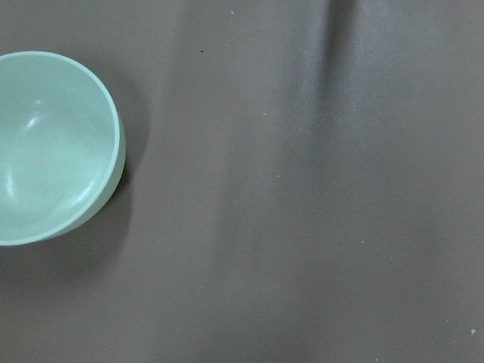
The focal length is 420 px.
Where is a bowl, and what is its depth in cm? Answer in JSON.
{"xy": [61, 133], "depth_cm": 33.3}
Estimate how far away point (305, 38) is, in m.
0.355
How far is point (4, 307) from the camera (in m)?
0.313
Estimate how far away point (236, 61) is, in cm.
35.2
